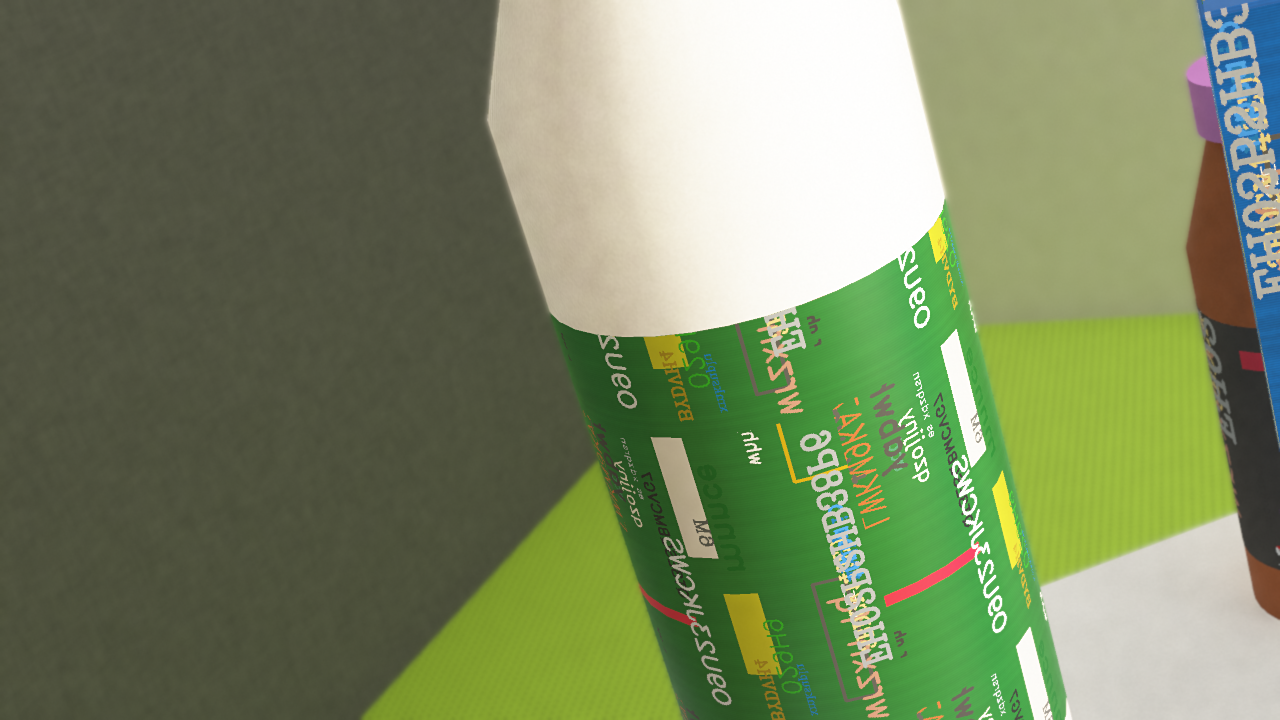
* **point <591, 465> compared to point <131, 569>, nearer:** Point <131, 569>.
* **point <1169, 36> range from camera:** 3.72 m.
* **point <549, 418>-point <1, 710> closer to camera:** Point <1, 710>.
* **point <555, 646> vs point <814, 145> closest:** Point <814, 145>.
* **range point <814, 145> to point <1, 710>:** 2.68 m.
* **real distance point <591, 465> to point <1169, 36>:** 1.33 m.
